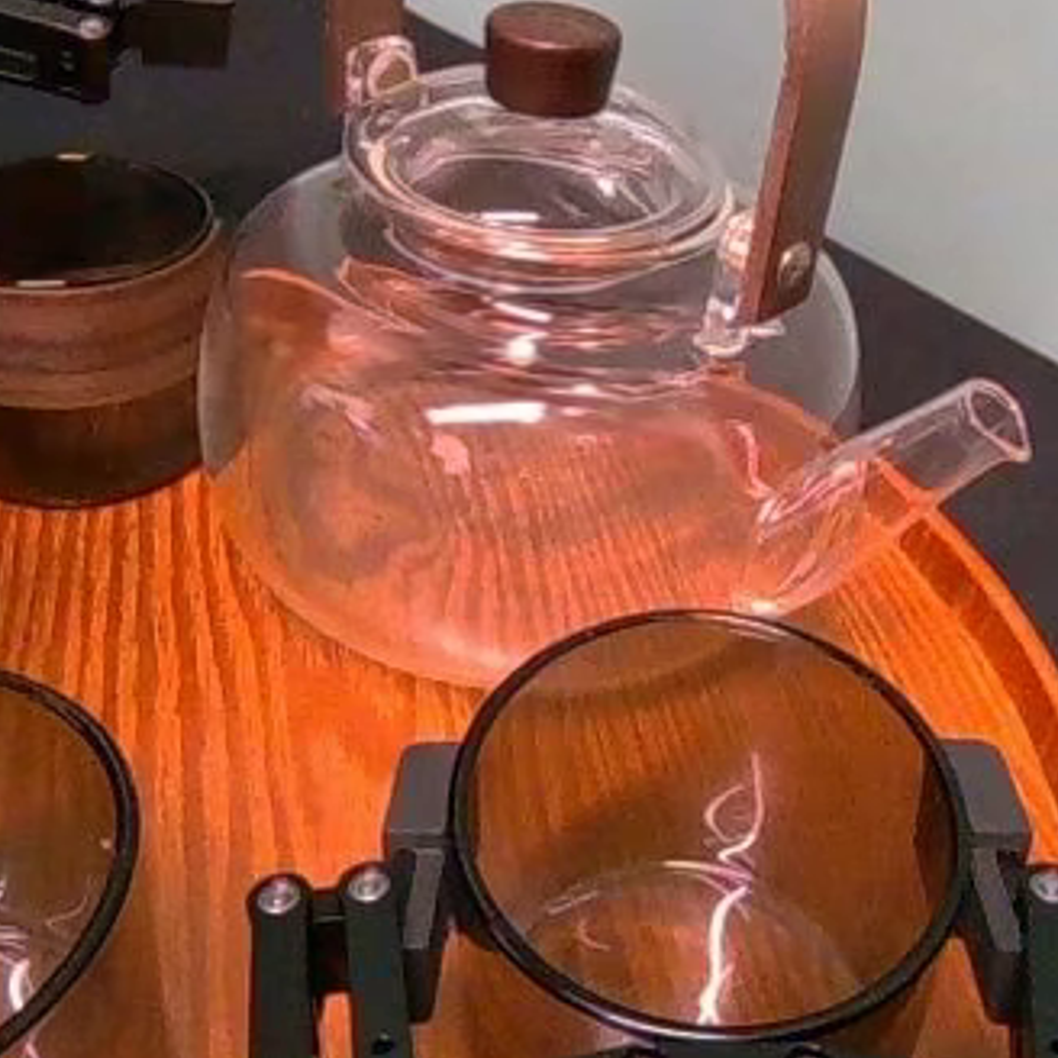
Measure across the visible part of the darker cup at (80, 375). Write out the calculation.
Real size ~ 8.6 cm
Edges: (37, 158), (105, 500)
Apparent size = sqrt((105 - 37)**2 + (500 - 158)**2) = 349 px
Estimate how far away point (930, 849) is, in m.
0.170
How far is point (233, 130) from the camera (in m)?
0.493
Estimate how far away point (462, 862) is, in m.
0.158
